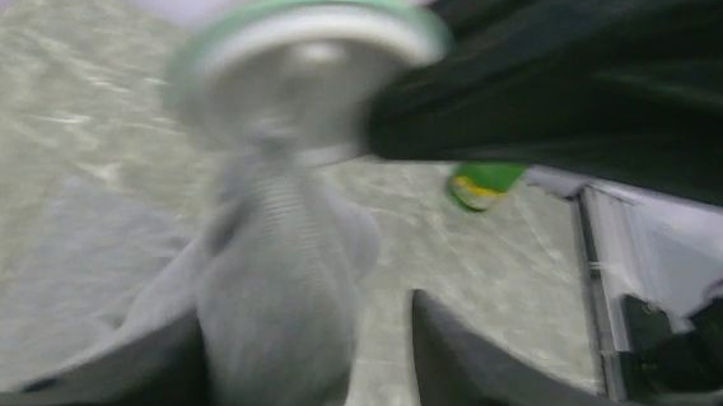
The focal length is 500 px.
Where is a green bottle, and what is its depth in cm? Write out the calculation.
Position in the image: (477, 186)
Edge pixels: (448, 187), (511, 187)
Span in the image = 511 − 448 = 63 px
Real span ≈ 6.9 cm
Distance from the camera = focal length × real span ÷ span in the image = 500 × 6.9 ÷ 63 = 54.8 cm
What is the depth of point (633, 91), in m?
0.07
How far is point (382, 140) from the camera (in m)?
0.08
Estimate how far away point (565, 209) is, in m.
0.66
